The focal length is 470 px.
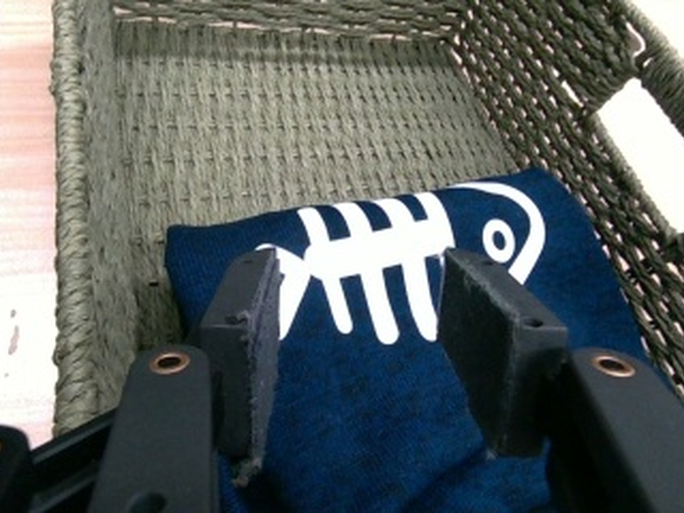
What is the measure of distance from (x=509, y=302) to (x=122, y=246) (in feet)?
0.495

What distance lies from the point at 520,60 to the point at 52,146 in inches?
11.45

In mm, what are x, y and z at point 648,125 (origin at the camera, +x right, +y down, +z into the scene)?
(269, -116, 418)

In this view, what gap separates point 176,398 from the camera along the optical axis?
60mm

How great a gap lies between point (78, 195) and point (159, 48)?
23.2 cm

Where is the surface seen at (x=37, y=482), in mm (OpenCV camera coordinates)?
(-39, 29, 56)

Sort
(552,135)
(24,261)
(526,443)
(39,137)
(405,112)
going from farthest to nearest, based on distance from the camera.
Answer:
(405,112)
(552,135)
(39,137)
(24,261)
(526,443)

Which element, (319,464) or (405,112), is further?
(405,112)

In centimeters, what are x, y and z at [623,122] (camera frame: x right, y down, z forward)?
(24.2, -11.5, 40.9)

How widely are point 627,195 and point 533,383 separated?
21.9cm

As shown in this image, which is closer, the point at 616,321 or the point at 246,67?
the point at 616,321

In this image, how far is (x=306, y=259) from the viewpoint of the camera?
191mm

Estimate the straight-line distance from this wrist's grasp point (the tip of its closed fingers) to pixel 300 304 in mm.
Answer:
75

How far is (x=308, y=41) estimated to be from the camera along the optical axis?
336 mm

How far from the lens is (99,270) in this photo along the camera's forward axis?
0.112 m

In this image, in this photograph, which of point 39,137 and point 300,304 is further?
point 39,137

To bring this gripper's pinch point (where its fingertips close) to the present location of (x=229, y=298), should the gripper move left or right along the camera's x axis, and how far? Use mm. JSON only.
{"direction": "left", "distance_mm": 24}

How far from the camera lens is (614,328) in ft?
0.751

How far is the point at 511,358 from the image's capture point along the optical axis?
7.5 centimetres

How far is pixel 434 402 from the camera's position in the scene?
7.18 inches

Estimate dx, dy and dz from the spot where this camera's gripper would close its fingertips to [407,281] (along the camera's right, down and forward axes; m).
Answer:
(0.024, 0.003, 0.089)

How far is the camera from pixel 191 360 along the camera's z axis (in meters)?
0.068

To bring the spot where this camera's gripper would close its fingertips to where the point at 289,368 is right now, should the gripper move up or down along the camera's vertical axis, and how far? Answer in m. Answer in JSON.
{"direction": "down", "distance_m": 0.035}

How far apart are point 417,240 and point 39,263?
0.178 meters

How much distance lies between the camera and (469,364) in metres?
0.091

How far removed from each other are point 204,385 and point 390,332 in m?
0.137

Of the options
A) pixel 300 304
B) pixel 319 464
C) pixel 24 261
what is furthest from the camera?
pixel 24 261
